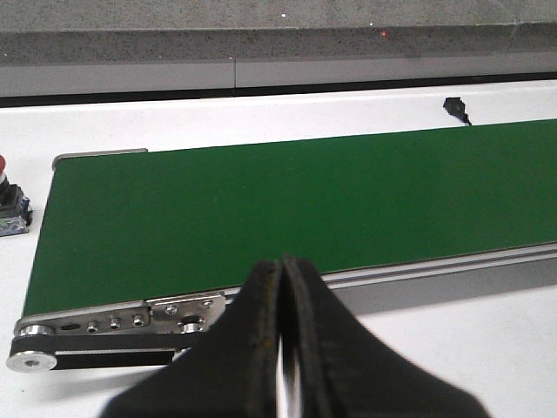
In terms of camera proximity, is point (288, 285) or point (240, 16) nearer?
point (288, 285)

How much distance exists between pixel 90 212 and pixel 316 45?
34.7cm

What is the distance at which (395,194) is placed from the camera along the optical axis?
1.216 ft

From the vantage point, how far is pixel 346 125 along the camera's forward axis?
1.805 feet

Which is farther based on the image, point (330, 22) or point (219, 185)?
point (330, 22)

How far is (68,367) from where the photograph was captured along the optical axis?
0.280 m

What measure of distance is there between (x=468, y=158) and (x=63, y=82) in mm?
470

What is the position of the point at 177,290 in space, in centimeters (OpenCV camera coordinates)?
(-7.0, 6.9, 29.3)

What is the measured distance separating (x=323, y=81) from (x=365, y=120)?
0.087 m

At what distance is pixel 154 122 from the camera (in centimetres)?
52.8

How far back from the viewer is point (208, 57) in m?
0.531

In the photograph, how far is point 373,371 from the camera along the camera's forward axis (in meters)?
0.065

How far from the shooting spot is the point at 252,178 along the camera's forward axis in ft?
1.226

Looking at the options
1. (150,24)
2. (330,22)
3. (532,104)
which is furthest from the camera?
(532,104)

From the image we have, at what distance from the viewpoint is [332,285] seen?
12.55 inches

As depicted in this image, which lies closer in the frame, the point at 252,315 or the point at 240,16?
the point at 252,315

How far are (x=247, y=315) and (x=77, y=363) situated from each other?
249 mm

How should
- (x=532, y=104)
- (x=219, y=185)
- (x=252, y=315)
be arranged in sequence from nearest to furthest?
(x=252, y=315) < (x=219, y=185) < (x=532, y=104)

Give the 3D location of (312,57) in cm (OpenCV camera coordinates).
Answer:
(4.4, -17.3, 55.8)

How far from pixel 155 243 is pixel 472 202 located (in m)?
0.265

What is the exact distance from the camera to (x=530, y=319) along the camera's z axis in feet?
1.217

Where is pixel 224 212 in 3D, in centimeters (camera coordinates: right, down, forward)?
(-4.4, 1.9, 34.4)

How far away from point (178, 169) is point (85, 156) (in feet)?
0.271
